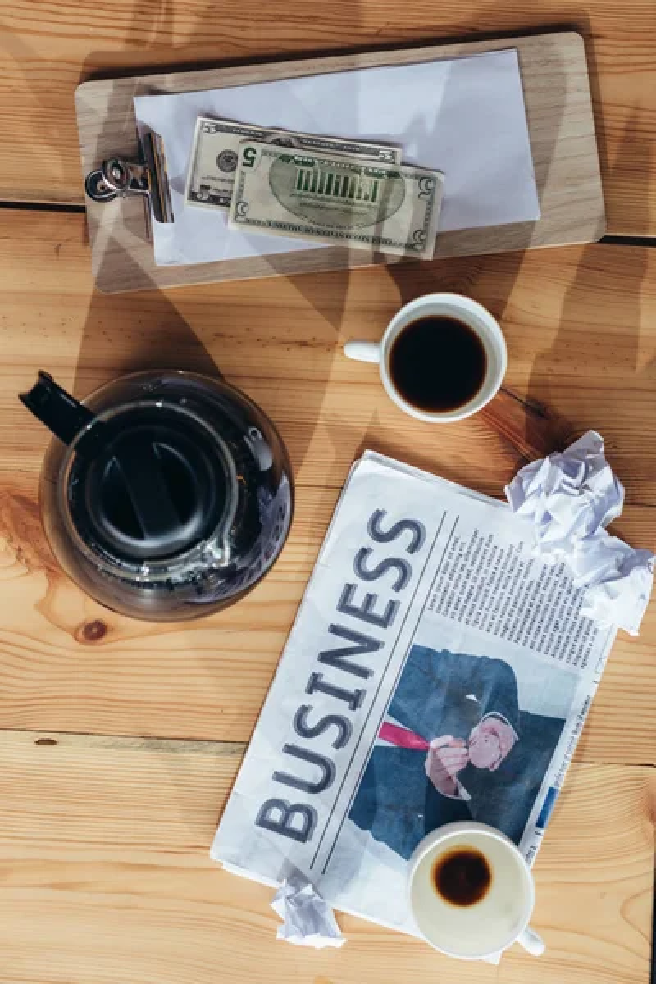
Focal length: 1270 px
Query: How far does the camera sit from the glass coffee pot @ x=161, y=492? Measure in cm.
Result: 75.6 cm
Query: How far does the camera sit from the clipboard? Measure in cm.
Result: 93.9 cm
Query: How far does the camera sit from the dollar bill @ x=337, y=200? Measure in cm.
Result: 95.0 cm
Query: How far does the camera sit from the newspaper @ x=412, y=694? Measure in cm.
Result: 97.9 cm
